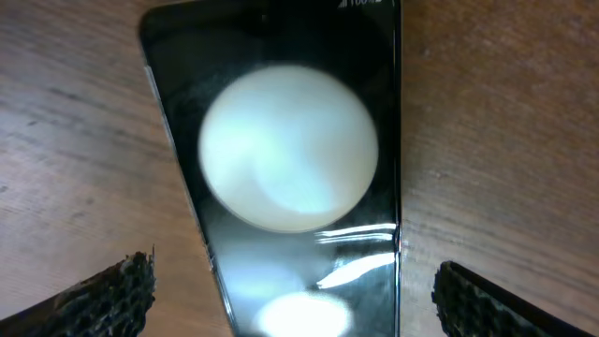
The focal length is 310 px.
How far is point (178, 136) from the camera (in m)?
0.103
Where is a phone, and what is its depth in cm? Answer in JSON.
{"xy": [309, 282], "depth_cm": 12.4}
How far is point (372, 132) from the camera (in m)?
0.100
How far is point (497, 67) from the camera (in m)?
0.098
